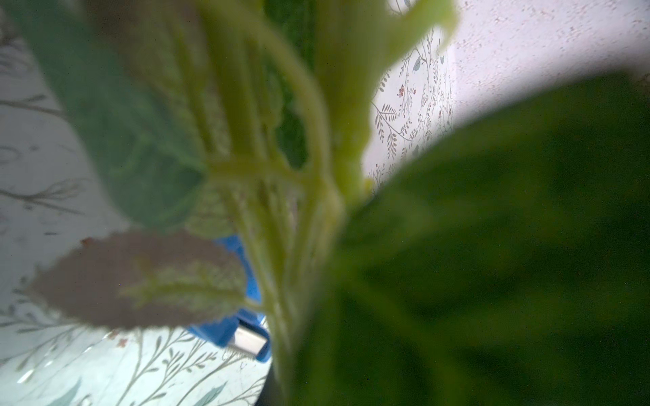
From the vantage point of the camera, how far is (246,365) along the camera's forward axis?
0.146m

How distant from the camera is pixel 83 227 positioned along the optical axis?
0.257ft

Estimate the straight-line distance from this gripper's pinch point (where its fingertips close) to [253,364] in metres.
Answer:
0.082

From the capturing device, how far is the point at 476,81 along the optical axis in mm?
459

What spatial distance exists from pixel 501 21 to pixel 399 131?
10.82 inches

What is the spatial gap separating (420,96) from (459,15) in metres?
0.180

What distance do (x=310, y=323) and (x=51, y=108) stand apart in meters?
0.104

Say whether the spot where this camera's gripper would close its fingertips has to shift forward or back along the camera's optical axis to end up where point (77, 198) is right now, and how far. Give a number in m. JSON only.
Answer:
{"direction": "back", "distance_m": 0.019}

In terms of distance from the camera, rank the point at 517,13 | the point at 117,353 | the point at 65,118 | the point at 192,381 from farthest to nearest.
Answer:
the point at 517,13
the point at 192,381
the point at 117,353
the point at 65,118

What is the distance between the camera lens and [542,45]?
36.8 centimetres

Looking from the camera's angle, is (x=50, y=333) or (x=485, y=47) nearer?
(x=50, y=333)

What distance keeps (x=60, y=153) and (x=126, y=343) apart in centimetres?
7.3

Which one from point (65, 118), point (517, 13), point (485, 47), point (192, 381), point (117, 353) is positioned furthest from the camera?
point (485, 47)

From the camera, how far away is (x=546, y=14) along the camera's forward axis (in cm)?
33.3

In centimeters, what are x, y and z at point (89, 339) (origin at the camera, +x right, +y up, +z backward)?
(-8.2, -4.9, -8.5)

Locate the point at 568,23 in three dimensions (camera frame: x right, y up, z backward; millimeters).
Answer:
(381, 244, -333)

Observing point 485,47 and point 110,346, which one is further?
point 485,47

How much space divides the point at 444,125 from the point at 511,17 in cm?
16.8

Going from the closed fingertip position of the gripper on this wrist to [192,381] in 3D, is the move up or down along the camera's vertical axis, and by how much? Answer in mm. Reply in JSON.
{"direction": "down", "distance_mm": 38}

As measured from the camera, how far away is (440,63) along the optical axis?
376mm

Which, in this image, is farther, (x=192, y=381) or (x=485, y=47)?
(x=485, y=47)

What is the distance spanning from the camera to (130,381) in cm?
9.7

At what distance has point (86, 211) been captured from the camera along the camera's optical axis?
0.257 ft

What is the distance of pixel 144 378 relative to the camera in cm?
10.1

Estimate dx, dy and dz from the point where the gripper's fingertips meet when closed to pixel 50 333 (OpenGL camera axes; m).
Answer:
(-0.088, 0.008, 0.019)

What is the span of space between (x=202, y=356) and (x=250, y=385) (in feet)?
0.167

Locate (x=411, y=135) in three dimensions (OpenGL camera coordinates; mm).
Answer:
(147, 88, -325)
